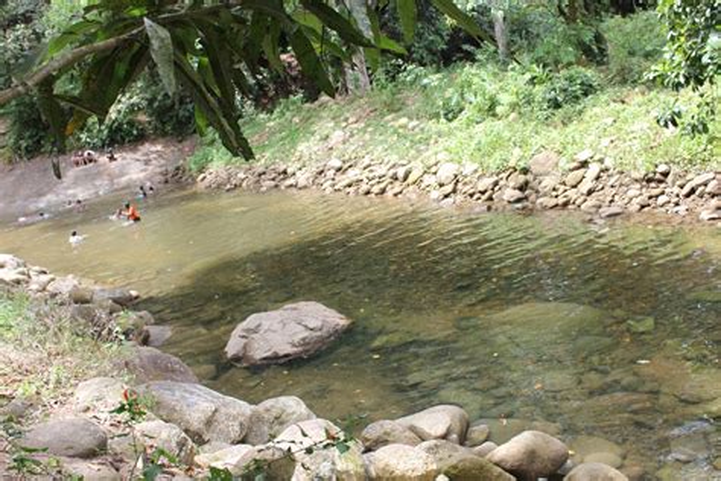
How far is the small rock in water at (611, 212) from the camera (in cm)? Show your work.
Opposite edges: (598, 213), (623, 210)
True span ~ 37.5 cm
Apparent span = sqrt((623 - 598)**2 + (213 - 210)**2) = 25 px
Focal length ~ 740 px
Distance from the camera = focal length * true span / apparent span = 740 * 37.5 / 25 = 1110.0 cm
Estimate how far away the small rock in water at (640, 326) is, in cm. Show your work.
Opposite edges: (626, 326), (655, 323)
True span ~ 26.9 cm
Apparent span = sqrt((655 - 626)**2 + (326 - 323)**2) = 29 px
Distance from the camera = focal length * true span / apparent span = 740 * 26.9 / 29 = 686.4 cm
